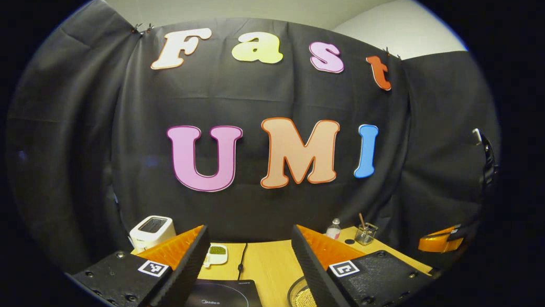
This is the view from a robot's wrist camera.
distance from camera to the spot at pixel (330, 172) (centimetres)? 70.3 cm.
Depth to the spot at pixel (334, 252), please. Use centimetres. 9.0 cm.
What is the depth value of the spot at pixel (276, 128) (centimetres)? 62.8 cm.
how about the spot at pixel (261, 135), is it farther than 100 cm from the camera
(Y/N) N.
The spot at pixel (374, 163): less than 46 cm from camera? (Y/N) N.
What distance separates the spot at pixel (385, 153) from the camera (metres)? 0.771 m.
